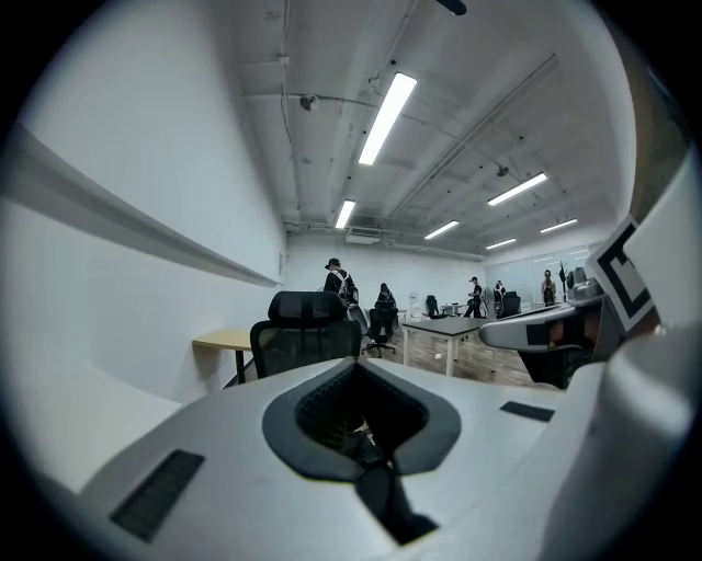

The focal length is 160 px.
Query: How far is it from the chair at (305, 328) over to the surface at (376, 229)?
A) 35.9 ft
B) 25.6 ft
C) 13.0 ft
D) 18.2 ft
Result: C)
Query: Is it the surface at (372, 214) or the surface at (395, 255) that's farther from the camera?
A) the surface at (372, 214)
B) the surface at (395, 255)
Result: B)
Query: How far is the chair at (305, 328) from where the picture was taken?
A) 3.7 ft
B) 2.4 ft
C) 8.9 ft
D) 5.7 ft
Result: B)
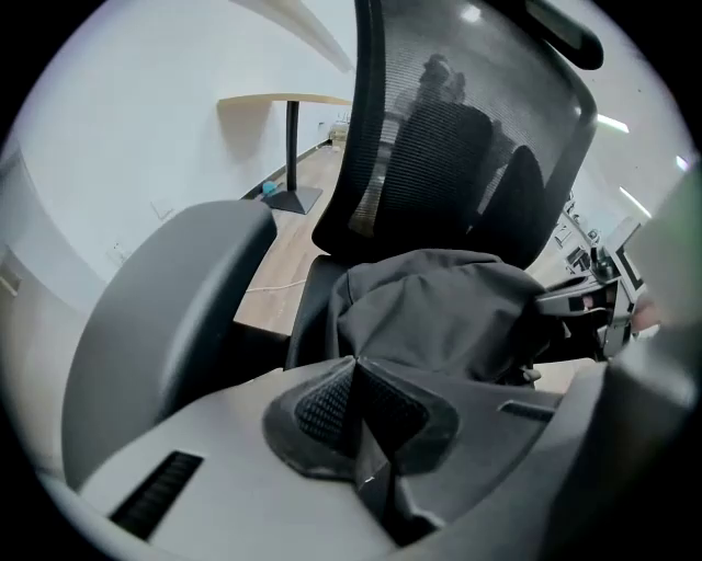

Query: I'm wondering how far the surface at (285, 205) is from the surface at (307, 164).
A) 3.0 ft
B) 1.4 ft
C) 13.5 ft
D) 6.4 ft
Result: A)
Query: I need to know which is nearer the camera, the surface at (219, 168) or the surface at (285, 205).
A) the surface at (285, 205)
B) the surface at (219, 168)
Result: B)
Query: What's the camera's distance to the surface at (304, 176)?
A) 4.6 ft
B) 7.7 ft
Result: A)
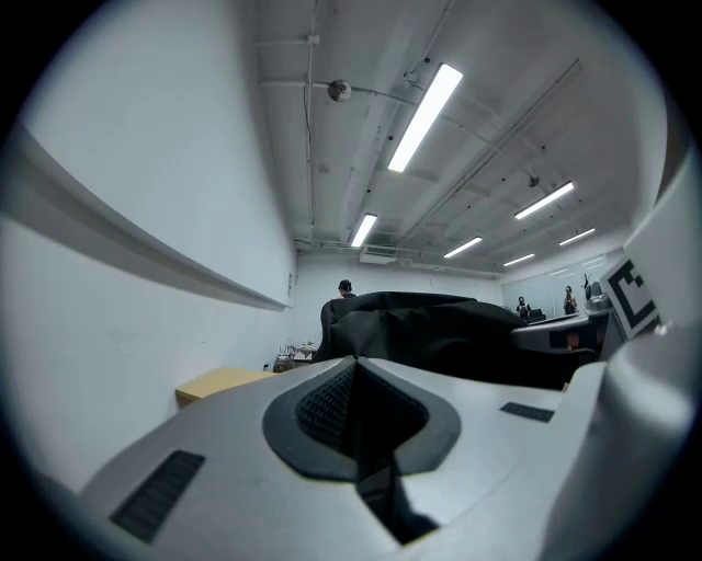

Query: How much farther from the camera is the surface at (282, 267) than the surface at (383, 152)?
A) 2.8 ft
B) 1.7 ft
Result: A)
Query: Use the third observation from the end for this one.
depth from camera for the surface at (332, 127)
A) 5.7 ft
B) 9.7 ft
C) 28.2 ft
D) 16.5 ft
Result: A)
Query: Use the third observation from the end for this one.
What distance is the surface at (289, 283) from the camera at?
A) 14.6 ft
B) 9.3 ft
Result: A)
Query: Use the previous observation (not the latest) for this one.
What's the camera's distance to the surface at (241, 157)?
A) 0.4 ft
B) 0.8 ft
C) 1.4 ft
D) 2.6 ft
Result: D)
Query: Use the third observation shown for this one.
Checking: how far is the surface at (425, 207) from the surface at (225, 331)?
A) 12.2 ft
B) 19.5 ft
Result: A)
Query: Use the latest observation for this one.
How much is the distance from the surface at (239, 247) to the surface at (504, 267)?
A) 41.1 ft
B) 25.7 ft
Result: B)
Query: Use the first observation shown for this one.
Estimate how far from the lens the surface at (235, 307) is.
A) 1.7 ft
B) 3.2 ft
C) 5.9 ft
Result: C)
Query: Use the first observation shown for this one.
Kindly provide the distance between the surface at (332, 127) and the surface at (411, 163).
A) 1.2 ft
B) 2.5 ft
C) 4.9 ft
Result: C)
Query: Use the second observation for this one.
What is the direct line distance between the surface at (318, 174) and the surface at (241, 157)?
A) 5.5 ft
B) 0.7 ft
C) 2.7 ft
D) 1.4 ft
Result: C)
